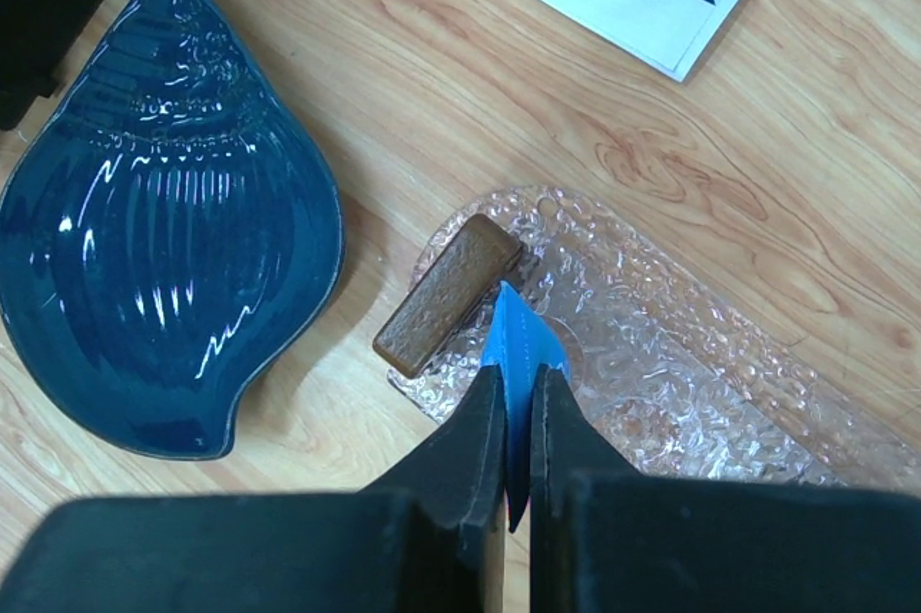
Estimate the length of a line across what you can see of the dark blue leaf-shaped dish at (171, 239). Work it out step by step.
Real size ≈ 16.9 cm
Opposite edges: (58, 406), (270, 88)
Size in pixels = sqrt((270 - 58)^2 + (406 - 88)^2) = 382 px
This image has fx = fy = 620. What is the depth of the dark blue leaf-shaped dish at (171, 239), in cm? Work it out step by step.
Depth = focal length * real size / size in pixels = 620 * 16.9 / 382 = 27.4 cm
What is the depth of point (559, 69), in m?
0.281
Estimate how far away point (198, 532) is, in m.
0.033
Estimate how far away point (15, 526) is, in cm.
30.7
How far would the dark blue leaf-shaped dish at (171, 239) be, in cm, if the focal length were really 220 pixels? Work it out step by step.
Depth = focal length * real size / size in pixels = 220 * 16.9 / 382 = 9.7 cm
